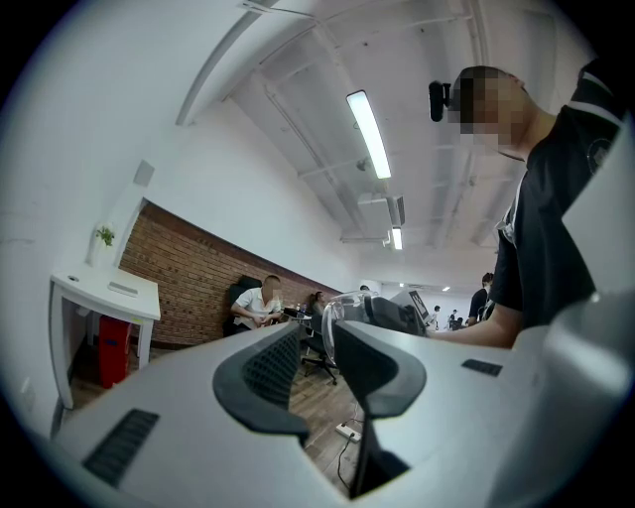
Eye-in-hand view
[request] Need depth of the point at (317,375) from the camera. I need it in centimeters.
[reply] 178.0 cm
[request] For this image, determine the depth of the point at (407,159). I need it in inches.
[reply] 76.8 in
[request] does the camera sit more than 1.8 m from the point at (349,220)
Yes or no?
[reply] yes
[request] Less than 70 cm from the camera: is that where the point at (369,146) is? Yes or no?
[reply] no
